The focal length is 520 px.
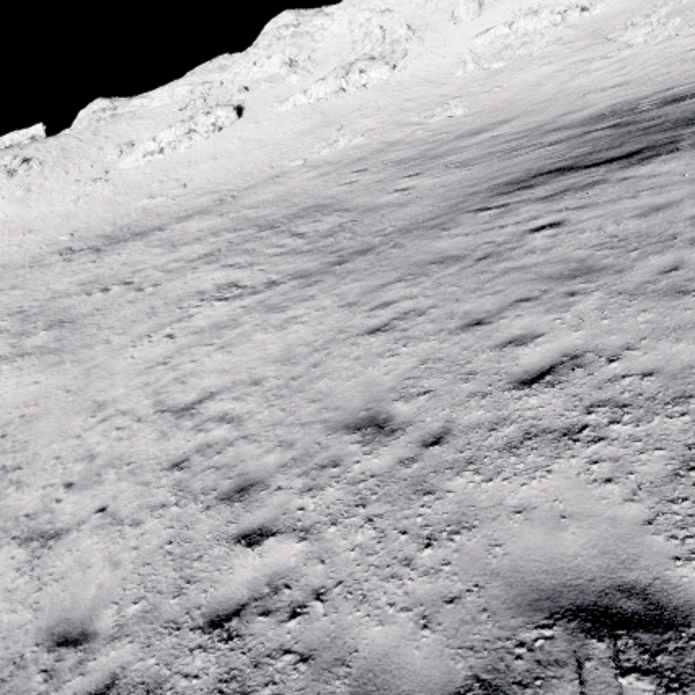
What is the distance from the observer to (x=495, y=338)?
24.3 feet

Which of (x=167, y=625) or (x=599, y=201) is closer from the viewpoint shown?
(x=167, y=625)

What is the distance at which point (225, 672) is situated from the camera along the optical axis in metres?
4.50

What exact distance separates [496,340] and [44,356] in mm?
17974

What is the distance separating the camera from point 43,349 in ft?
66.6

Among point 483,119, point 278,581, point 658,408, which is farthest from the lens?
point 483,119

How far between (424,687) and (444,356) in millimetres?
4755

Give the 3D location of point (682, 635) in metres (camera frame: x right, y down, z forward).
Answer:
(2.03, 1.74, 3.07)

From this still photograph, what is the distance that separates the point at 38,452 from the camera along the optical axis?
12.6 m

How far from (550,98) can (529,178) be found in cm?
1992

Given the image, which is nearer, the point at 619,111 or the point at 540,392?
the point at 540,392

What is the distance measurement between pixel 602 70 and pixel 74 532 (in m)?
37.0

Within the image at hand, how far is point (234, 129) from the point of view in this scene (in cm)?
5026

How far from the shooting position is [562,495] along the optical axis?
443 centimetres

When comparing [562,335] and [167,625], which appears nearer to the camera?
[167,625]

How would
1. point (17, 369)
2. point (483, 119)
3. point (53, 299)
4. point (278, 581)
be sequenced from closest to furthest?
point (278, 581) < point (17, 369) < point (53, 299) < point (483, 119)

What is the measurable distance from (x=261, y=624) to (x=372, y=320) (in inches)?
254

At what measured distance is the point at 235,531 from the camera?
20.8ft

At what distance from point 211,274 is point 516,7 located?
42.5 metres

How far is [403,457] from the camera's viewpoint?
5.99m

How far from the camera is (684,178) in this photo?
10226 millimetres

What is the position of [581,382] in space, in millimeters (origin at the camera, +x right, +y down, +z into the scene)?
(2574, 386, 5617)

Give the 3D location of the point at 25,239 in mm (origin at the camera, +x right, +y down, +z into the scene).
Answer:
(-25650, -8655, 42874)
